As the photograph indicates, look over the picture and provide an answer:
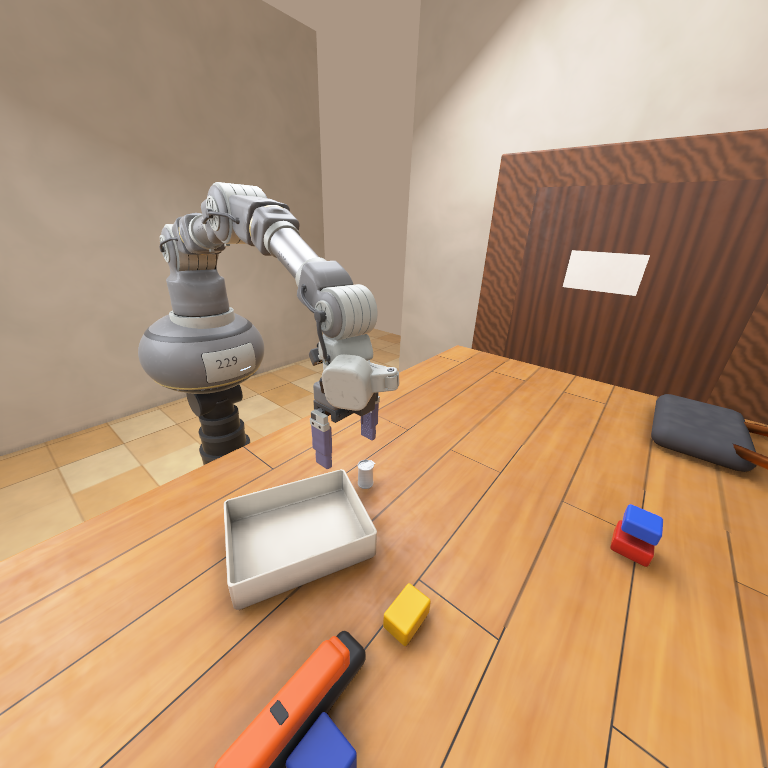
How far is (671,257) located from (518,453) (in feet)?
3.447

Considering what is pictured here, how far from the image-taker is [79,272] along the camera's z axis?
6.161 ft

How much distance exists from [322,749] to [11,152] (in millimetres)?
2572

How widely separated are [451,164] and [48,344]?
2.648m

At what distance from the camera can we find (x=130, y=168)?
1914 millimetres

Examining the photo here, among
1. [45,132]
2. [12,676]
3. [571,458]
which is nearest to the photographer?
[12,676]

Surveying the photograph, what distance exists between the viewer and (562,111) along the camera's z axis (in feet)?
5.670

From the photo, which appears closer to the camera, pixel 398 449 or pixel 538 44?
pixel 398 449

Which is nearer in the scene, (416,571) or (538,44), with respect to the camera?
(416,571)

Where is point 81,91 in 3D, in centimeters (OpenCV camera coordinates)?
(-154.0, -149.0, 168.4)

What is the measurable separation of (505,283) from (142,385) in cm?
242.0

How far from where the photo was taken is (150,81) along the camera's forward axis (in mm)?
1870

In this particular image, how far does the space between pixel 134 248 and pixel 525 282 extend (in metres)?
2.283

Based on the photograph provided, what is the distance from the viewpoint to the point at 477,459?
0.793m

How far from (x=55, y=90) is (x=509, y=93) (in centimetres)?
232.8

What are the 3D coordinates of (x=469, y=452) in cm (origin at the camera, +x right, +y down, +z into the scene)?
(21.1, 16.9, 81.7)

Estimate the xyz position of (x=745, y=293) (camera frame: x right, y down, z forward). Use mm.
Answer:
(1239, -310, 1134)

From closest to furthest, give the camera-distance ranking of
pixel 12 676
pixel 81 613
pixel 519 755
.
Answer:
pixel 519 755 < pixel 12 676 < pixel 81 613

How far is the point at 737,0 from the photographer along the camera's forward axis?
129.3cm

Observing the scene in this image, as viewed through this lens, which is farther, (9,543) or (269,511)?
(9,543)

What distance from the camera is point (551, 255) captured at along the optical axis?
1466mm

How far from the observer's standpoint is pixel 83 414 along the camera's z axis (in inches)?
82.11

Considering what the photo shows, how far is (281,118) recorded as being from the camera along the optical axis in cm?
247.9
